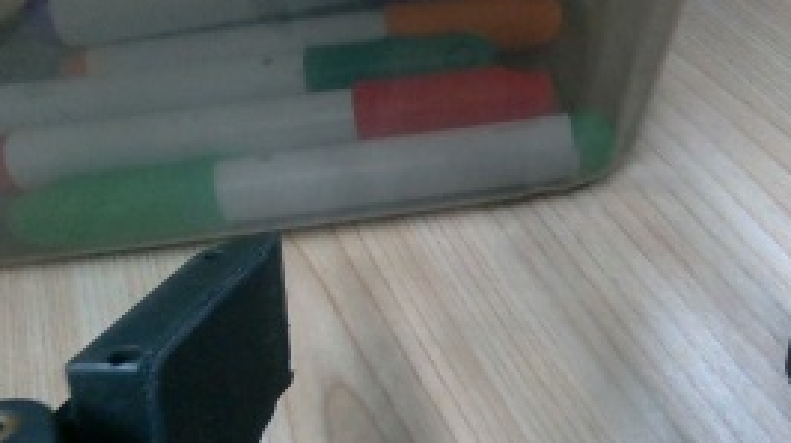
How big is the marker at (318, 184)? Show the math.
Actual size ≈ 14.1 cm
Edges: (10, 224), (611, 147)
Size in the image = √((611 - 10)² + (224 - 147)²) = 606 px
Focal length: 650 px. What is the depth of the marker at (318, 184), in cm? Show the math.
Depth = focal length × actual size / size in the image = 650 × 14.1 / 606 = 15.1 cm
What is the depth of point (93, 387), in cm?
6.1
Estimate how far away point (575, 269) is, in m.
0.14
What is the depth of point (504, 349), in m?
0.13
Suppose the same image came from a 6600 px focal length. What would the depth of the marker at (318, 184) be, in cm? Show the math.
Depth = focal length × actual size / size in the image = 6600 × 14.1 / 606 = 153.6 cm
